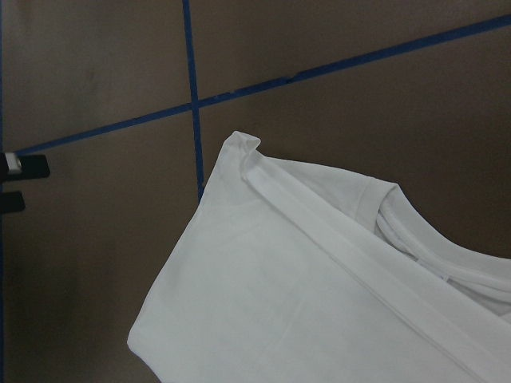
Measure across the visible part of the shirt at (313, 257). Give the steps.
Real size ≈ 34.7 cm
Edge pixels: (169, 257), (495, 257)
Size in the image = 495 − 169 = 326 px
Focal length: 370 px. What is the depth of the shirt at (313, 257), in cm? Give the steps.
Distance from the camera = focal length × real size ÷ size in the image = 370 × 34.7 ÷ 326 = 39.4 cm
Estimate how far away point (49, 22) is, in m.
0.597
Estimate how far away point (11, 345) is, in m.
0.571
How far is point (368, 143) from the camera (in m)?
0.377
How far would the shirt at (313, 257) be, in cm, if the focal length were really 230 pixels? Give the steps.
Distance from the camera = focal length × real size ÷ size in the image = 230 × 34.7 ÷ 326 = 24.5 cm
